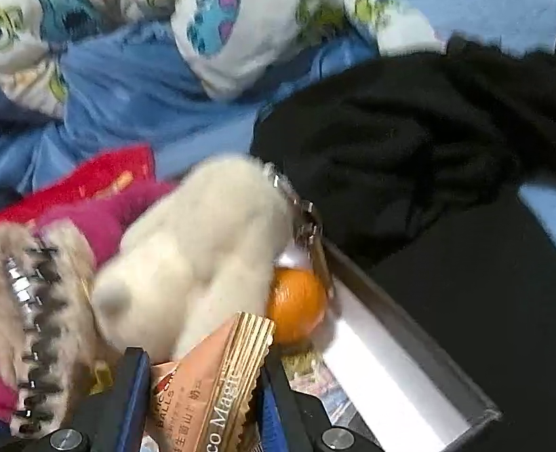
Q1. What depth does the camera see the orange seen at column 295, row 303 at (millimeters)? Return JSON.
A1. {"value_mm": 161}

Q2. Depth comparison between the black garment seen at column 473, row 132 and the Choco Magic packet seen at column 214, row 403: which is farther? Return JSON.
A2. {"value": "black garment"}

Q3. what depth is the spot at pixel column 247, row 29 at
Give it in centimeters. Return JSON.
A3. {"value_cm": 71.9}

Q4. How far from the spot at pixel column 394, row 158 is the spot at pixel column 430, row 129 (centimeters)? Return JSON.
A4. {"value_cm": 4.5}

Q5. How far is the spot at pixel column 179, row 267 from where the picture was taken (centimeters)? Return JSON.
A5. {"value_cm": 15.4}

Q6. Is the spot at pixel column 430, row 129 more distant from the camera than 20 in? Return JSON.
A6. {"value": false}

